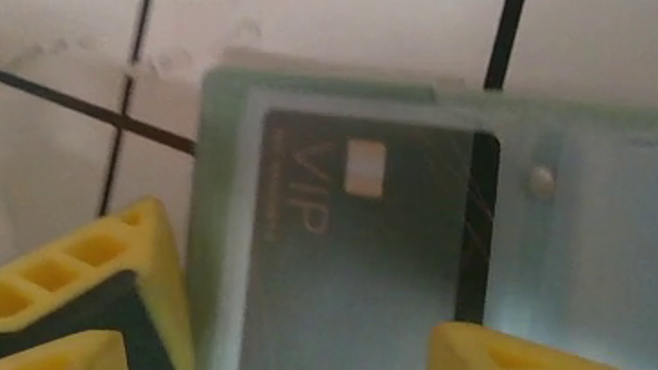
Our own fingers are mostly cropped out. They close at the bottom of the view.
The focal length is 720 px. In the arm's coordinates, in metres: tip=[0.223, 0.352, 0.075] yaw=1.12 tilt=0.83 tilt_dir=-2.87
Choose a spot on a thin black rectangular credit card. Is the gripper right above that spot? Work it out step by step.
Thin black rectangular credit card: at (361, 198)
Going straight down, the gripper lands at: (444, 307)
Error right in the image ~ -0.017 m
Error up in the image ~ 0.021 m
Image right, in the arm's axes = (cos(yaw), sin(yaw)) = (cos(1.12), sin(1.12)) = (0.436, 0.900)
Image up, in the arm's axes = (-sin(yaw), cos(yaw)) = (-0.900, 0.436)
Move = error right * image right + error up * image up = -0.017 * (0.436, 0.900) + 0.021 * (-0.900, 0.436) = (-0.026, -0.006) m
New position = tip + move = (0.223, 0.352) + (-0.026, -0.006) = (0.197, 0.346) m
Length of the move = sqrt((-0.026)**2 + (-0.006)**2) = 0.027 m
Lined up (within 0.02 m)? 0.027 >= 0.02, so no
